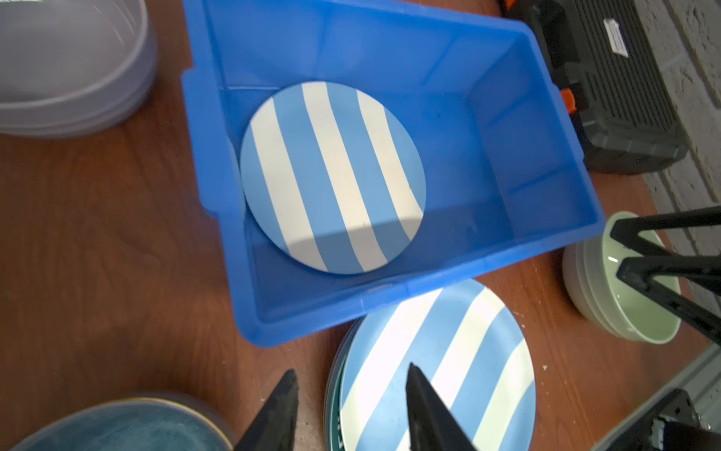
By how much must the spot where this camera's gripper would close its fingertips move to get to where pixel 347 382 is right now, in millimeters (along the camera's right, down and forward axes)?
(-6, 67, 122)

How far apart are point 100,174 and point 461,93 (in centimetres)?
43.4

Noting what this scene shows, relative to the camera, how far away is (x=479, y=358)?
0.26m

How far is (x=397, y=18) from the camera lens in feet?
0.79

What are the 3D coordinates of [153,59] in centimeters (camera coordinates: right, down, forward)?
(-15.8, -12.8, 19.9)

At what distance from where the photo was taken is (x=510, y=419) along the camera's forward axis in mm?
254

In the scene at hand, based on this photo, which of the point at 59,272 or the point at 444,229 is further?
the point at 444,229

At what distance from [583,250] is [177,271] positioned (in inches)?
17.74

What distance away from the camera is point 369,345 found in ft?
0.75

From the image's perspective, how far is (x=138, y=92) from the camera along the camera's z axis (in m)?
0.19

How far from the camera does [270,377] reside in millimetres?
222

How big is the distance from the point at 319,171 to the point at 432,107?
0.20 metres

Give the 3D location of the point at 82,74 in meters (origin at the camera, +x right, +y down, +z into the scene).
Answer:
(-0.238, -0.132, 0.222)

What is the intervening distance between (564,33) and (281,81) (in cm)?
44.8

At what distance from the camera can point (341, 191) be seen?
26.3 cm

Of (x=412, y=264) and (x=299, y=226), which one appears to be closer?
(x=299, y=226)

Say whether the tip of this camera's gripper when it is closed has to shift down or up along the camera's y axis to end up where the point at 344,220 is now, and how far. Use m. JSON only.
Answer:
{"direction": "up", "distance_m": 0.064}

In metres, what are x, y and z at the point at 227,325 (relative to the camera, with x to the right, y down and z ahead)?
(-0.110, 0.074, 0.219)

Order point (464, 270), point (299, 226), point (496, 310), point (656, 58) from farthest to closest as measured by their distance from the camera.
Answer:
point (656, 58) → point (496, 310) → point (299, 226) → point (464, 270)

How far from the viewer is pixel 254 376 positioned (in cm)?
21.8

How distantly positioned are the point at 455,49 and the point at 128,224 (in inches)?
14.70

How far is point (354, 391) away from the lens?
0.22 metres

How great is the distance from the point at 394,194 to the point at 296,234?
117mm

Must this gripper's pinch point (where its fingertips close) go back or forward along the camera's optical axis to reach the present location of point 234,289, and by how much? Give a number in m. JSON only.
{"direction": "forward", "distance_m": 0.048}

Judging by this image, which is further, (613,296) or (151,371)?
(613,296)

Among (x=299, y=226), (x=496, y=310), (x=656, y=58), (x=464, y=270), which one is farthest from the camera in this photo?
(x=656, y=58)

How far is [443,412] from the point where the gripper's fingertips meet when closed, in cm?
3.5
